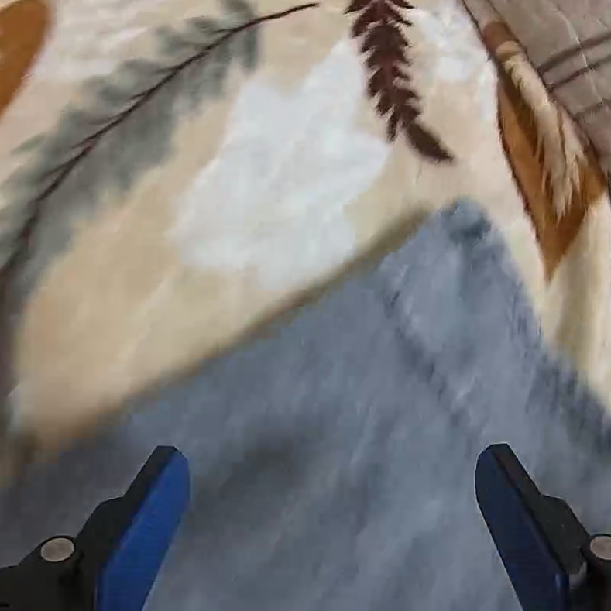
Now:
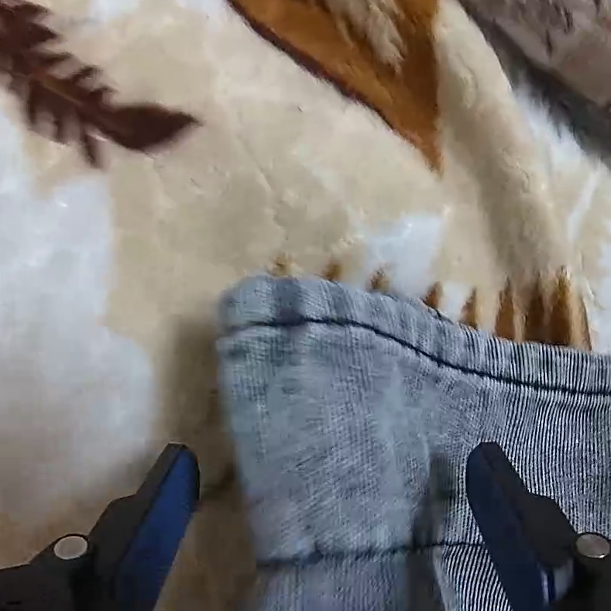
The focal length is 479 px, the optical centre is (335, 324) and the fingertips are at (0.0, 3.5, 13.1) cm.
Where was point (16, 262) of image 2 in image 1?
[315, 142]
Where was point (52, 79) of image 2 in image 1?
[392, 84]
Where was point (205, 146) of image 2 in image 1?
[448, 177]
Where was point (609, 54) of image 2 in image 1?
out of view
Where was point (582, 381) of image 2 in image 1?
[586, 412]
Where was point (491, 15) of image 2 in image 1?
out of view
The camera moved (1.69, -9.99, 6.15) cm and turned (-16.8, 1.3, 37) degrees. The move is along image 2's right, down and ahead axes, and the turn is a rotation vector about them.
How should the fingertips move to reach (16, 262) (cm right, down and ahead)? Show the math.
Same point in image 1: (315, 142)
Lens distortion: large, but it has little effect on this depth
Without the rotation = (315, 142) rotated by (16.8, -1.3, -37) degrees = (129, 30)
Parallax in y = 30 - 262 = -232 px
Pixels from centre = 30 - 324 = -294 px
Depth = (focal length · move down - pixels from centre · move ahead) / parallax = (479 · (-9.99) - (-294) · 6.15) / (-232) = (-4785.21 - (-1808.1)) / (-232) = -2977.11 / (-232) = 12.8 cm
Right of the camera ≈ -10.2 cm
Down from the camera ≈ -2.0 cm
Offset = (right, down, depth) - fingertips = (-10.2, -2.0, 12.8) - (0.0, 3.5, 13.1) = (-10.2, -5.5, -0.3) cm
Between the fingers? no
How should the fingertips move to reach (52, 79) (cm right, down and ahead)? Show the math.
Same point in image 1: (392, 84)
Lens distortion: large, but it has little effect on this depth
Without the rotation = (392, 84) rotated by (16.8, -1.3, -37) degrees = (151, -97)
Parallax in y = -97 - 79 = -176 px
Pixels from centre = -97 - 324 = -421 px
Depth = (focal length · move down - pixels from centre · move ahead) / parallax = (479 · (-9.99) - (-421) · 6.15) / (-176) = (-4785.21 - (-2589.15)) / (-176) = -2196.06 / (-176) = 12.5 cm
Right of the camera ≈ -9.6 cm
Down from the camera ≈ -8.3 cm
Offset = (right, down, depth) - fingertips = (-9.6, -8.3, 12.5) - (0.0, 3.5, 13.1) = (-9.6, -11.8, -0.6) cm
Between the fingers? no
